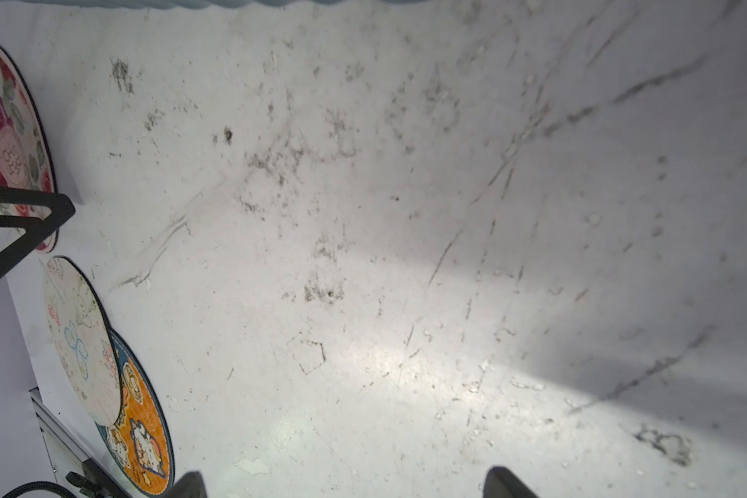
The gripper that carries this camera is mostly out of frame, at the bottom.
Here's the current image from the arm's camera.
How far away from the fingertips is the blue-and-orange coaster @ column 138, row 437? about 0.320 m
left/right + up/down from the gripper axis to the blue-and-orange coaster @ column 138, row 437 0.202 m left, then 0.176 m down
